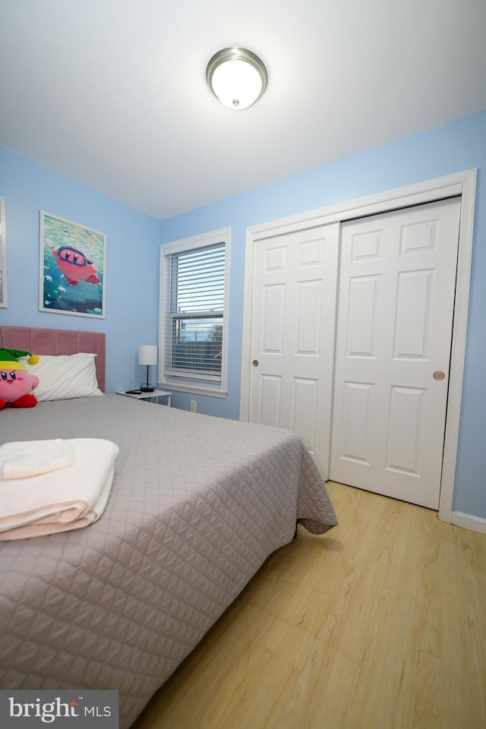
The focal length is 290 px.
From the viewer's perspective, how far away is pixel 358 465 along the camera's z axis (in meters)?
2.29

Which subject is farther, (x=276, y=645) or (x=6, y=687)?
(x=276, y=645)

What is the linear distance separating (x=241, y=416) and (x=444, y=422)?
1.66m

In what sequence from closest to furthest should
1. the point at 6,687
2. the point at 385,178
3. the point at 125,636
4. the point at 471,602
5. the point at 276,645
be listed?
the point at 6,687
the point at 125,636
the point at 276,645
the point at 471,602
the point at 385,178

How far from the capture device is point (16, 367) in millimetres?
1985

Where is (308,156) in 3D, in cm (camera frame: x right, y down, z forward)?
(51, -161, 222)

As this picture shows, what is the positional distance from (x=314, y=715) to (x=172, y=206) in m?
3.70

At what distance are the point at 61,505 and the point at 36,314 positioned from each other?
2410mm

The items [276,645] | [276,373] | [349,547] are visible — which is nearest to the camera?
[276,645]

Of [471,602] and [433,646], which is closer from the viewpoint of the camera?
[433,646]

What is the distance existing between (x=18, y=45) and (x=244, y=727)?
118 inches

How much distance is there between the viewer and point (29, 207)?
94.4 inches

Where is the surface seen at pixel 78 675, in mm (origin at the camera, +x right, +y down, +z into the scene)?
(-348, 657, 605)

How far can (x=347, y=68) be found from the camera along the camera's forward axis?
1535mm

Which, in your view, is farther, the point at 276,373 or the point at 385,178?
the point at 276,373

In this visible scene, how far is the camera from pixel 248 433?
1505 mm

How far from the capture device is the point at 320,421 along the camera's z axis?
2418mm

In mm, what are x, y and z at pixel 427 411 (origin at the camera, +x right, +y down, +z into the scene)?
(1279, 330, 1987)

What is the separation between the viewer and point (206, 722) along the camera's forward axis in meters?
0.83

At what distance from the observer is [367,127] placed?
1.92 meters

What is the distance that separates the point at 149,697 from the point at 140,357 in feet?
8.92

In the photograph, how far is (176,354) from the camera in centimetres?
350

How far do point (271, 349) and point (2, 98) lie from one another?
2.50 metres
